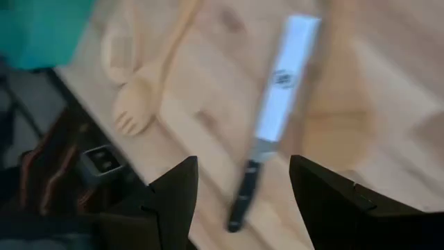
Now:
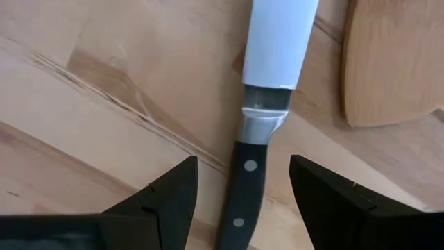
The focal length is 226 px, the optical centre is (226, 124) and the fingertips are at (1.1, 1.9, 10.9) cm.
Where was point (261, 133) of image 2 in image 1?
[259, 158]
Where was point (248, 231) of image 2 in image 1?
[246, 203]
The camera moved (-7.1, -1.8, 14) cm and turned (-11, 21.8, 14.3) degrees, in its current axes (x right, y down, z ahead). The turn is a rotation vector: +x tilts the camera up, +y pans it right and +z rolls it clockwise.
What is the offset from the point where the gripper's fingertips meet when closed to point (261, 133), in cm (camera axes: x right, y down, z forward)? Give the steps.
Match in image 1: (259, 158)
Lens distortion: small
With the camera's turn undone = (259, 158) rotated by (11, -21.8, -14.3) degrees = (175, 116)
Parallax in x = 175 − 261 = -86 px
Pixels from centre = 175 − 226 = -51 px
Depth = (focal length × move right − pixels from centre × move ahead) / parallax = (226 × (-7.1) − (-51) × 14) / (-86) = (-1604.6 − (-714)) / (-86) = -890.6 / (-86) = 10.4 cm
Right of the camera = (x − centre x) × depth / focal length = (261 − 226) × 10.4 / 226 = 1.6 cm
Down from the camera = (y − centre y) × depth / focal length = (133 − 124) × 10.4 / 226 = 0.4 cm
From the fingertips = (right, down, depth) − fingertips = (1.6, 0.4, 10.4) − (1.1, 1.9, 10.9) = (0.5, -1.5, -0.5) cm
Would the fingertips close on that exact spot? maybe
